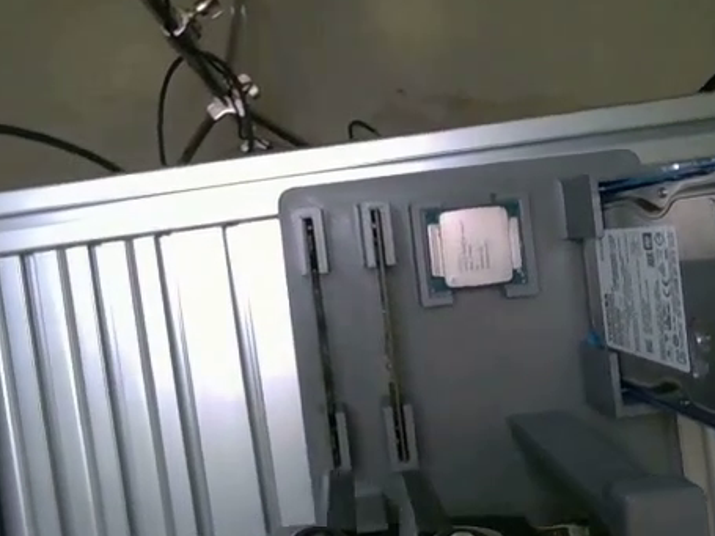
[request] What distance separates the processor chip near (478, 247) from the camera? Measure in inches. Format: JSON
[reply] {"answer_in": 13.5}
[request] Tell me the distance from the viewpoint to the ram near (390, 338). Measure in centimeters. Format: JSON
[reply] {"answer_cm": 34.8}
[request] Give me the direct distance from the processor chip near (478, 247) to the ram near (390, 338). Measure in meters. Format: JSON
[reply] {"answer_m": 0.070}
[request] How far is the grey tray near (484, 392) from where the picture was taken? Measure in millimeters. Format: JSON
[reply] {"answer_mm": 357}
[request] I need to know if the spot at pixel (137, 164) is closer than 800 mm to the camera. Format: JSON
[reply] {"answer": false}
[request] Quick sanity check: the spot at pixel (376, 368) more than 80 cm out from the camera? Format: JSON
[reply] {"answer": false}
